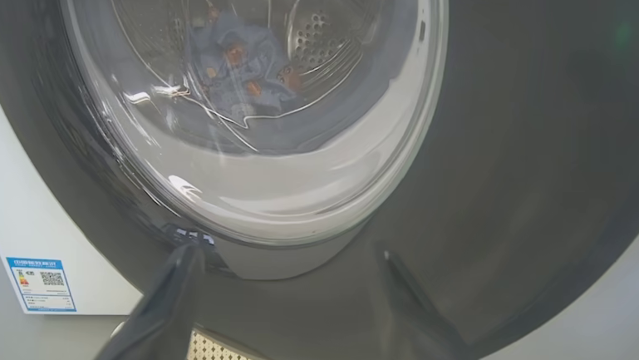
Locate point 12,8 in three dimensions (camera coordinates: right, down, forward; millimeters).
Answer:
(-249, -139, 309)

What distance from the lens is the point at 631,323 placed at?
763 mm

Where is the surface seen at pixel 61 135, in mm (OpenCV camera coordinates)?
(-236, -40, 358)

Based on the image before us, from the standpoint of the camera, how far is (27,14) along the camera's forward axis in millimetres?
315

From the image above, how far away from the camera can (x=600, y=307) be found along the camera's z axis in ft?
2.575

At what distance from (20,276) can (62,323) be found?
3.94 inches

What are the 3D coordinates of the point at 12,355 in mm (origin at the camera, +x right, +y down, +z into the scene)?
(-402, 231, 503)

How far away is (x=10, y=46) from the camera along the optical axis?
32.3 centimetres

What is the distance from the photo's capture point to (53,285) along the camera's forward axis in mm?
516

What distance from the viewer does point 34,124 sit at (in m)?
0.353

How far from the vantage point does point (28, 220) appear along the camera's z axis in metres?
0.451

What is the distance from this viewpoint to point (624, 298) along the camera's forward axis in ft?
2.686

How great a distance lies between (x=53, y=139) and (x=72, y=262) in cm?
21.0

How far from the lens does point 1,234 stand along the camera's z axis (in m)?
0.457
